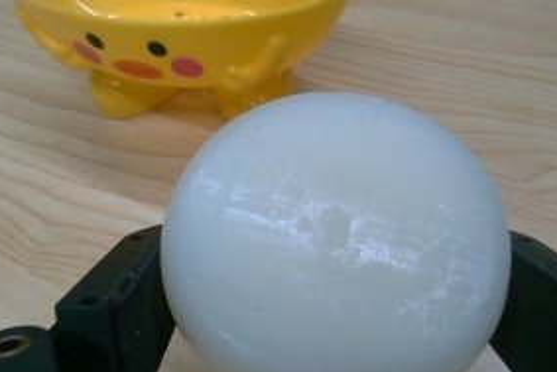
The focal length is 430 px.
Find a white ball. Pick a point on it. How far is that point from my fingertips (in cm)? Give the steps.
Where the fingertips would meet: at (322, 260), depth ≈ 11.2 cm
White ball: at (337, 235), depth ≈ 7.0 cm
Forward = object depth − fingertip depth = 7.0 − 11.2 = -4.2 cm
Right of the fingertips ≈ -0.1 cm
Down from the fingertips ≈ -0.7 cm
Total distance = √(forward² + right² + down²) = √((-4.2)² + (-0.1)² + (-0.7)²) = 4.3 cm
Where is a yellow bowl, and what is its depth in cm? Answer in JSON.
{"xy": [158, 46], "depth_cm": 12.7}
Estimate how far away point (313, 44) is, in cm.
14.1
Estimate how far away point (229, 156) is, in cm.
7.7
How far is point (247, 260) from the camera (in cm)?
6.9
